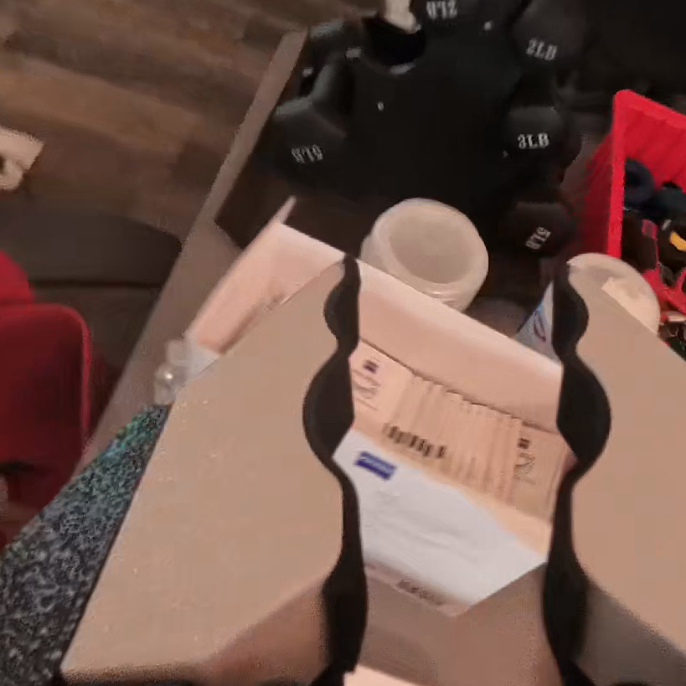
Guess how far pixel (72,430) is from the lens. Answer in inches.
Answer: Relative to the camera, pixel (72,430) sits at a depth of 31.9 in.
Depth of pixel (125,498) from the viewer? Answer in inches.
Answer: The range from the camera to pixel (125,498) is 3.4 in.
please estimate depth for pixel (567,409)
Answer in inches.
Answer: In this image, the depth of pixel (567,409) is roughly 4.2 in.
